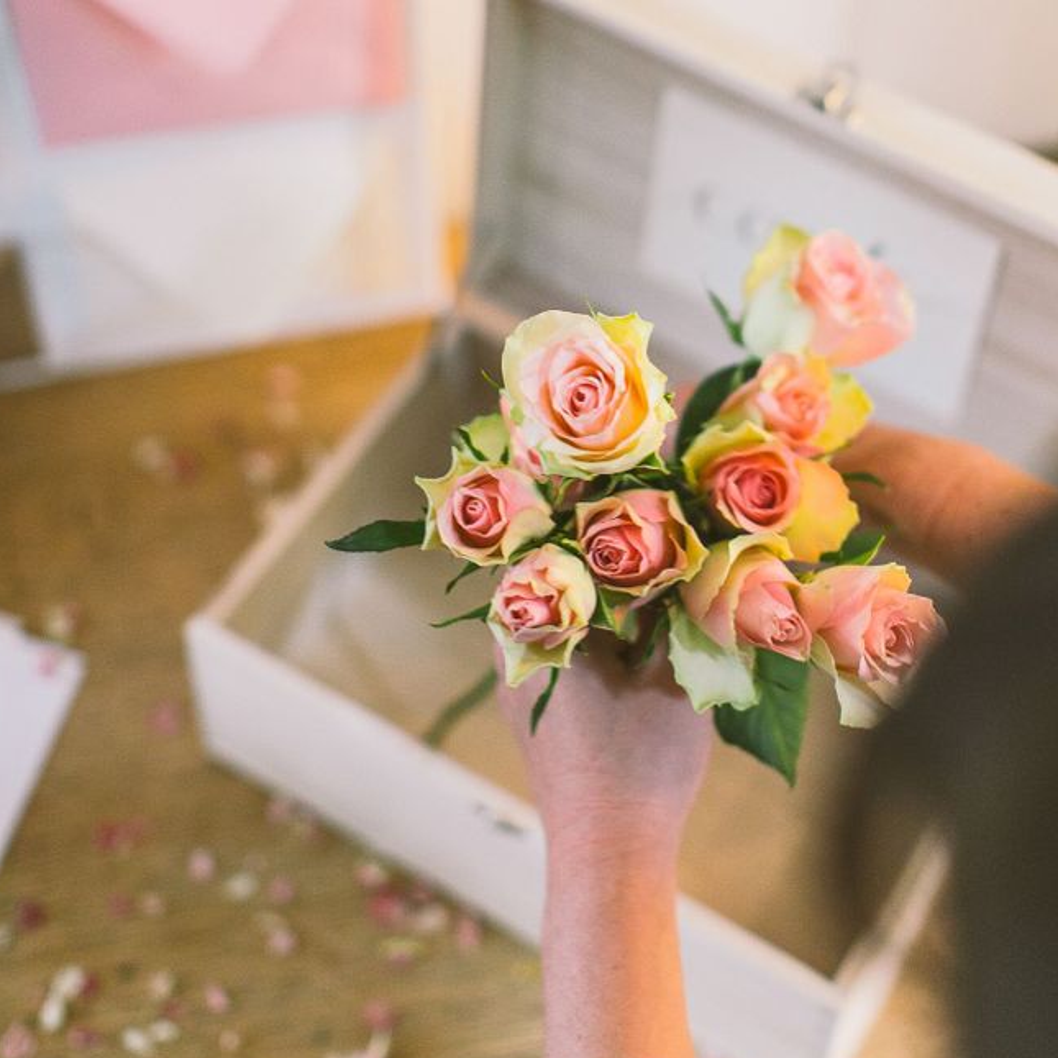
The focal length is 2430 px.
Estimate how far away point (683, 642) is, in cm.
90.3
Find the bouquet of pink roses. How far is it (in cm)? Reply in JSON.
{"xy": [693, 507], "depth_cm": 91.6}
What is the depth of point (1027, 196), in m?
1.089
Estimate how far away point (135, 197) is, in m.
1.314
